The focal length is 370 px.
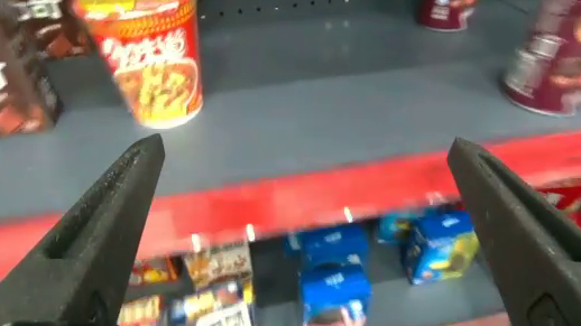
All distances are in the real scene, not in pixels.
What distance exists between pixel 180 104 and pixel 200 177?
0.07m

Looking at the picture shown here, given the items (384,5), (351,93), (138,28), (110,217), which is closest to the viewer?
(110,217)

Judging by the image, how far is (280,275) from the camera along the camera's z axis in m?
0.63

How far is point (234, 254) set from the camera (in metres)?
0.56

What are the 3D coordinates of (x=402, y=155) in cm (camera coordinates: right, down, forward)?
(8.5, -0.6, 28.8)

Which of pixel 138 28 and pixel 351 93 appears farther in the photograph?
pixel 351 93

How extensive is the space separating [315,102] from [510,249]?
260 millimetres

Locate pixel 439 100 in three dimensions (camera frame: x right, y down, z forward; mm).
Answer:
(137, -58, 350)

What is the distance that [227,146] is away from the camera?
29.1 centimetres

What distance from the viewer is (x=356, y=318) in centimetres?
53.2

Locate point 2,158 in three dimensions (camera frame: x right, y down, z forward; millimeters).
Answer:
(-222, -3, 277)

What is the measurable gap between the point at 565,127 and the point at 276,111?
245mm

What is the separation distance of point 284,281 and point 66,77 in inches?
17.23

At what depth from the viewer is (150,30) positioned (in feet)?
0.83

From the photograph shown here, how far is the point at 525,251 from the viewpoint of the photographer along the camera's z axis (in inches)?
3.49

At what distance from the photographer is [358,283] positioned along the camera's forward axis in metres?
0.50

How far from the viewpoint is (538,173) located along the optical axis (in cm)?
31.8

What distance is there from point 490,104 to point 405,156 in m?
0.12

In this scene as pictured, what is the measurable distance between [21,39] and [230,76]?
0.569 ft

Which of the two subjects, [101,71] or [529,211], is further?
[101,71]

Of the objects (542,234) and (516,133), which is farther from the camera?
(516,133)

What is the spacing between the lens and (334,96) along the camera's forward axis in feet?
1.14

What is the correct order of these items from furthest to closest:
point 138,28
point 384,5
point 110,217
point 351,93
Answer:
point 384,5 → point 351,93 → point 138,28 → point 110,217
